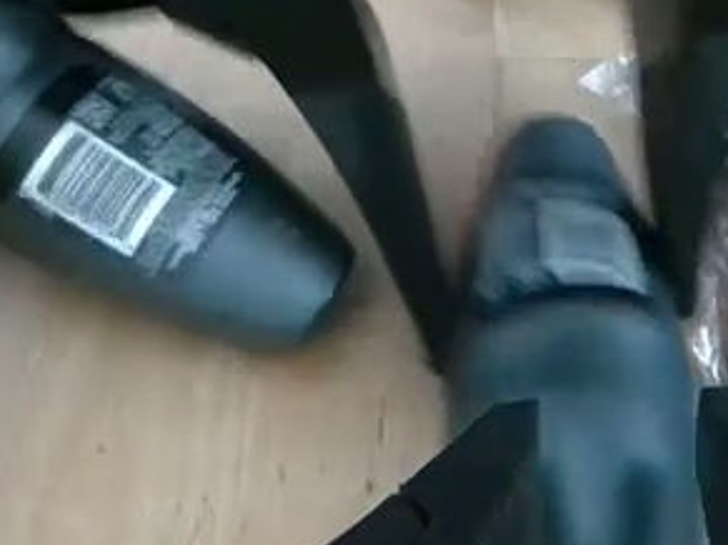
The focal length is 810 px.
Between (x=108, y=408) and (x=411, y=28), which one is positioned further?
(x=411, y=28)

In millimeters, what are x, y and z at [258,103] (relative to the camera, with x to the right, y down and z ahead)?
(-24, -41, 208)

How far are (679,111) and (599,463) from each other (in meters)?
0.069

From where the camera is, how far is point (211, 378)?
17.0cm

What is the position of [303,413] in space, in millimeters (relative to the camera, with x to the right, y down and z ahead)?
(-11, 28, 164)

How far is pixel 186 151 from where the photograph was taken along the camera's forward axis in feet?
0.534

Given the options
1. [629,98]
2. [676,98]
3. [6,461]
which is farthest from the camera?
[629,98]

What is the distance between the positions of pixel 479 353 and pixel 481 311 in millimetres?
10

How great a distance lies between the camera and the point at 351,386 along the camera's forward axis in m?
0.166

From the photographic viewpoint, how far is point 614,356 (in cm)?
12.8

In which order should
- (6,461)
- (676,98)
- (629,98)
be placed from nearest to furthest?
(676,98) < (6,461) < (629,98)

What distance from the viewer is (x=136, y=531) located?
156 mm

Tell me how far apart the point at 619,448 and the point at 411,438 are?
50 mm

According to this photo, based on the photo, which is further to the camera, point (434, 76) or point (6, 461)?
point (434, 76)

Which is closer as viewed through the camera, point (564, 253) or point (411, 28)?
point (564, 253)

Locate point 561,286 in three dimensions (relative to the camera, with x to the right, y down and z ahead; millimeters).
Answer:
(35, 2, 142)

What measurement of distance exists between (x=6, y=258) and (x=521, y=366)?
0.382ft

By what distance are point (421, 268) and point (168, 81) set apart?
0.095 meters

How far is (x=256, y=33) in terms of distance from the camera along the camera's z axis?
141 mm

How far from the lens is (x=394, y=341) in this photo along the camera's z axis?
17.0cm

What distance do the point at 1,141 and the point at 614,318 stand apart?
11.2 centimetres

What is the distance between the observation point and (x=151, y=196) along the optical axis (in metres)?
0.159

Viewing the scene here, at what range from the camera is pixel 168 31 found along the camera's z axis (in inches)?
8.79
